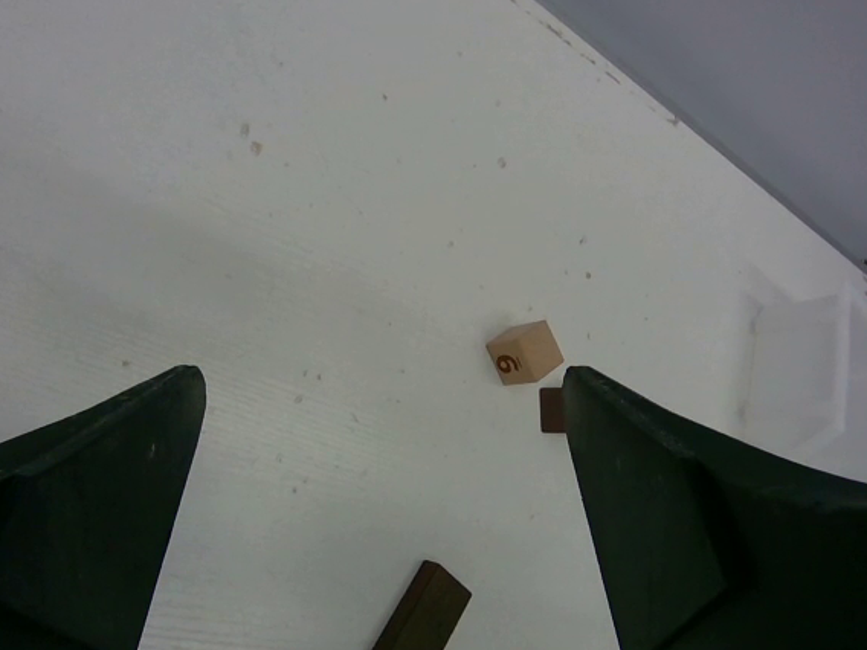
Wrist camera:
sideways offset the plank vs gripper
Give it in millimeters.
Right: 13 millimetres

how far do I still have to push forward to be even with the dark block
A) 135 millimetres
B) 271 millimetres
C) 547 millimetres
A

Relative to the gripper, how far over to the left or right is the dark block?
A) left: 105 millimetres
B) right: 105 millimetres
B

